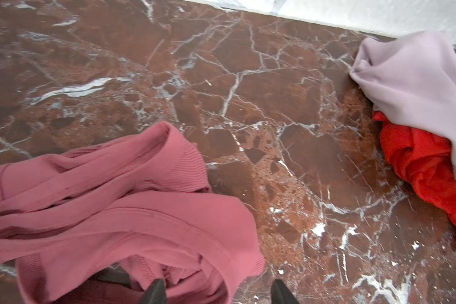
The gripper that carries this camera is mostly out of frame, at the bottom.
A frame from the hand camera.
What's the horizontal offset of the pale lilac-pink cloth at <420, 91> from the tool tip in this view? Give it in inches. Count right as positive.
11.2
What lateral correction lines the TCP up with the bright red cloth at <439, 184>? Give it in inches. Count right as positive.
12.5
Wrist camera view: which way, up or down, to aim the gripper at the pale lilac-pink cloth at <420, 91>?
up
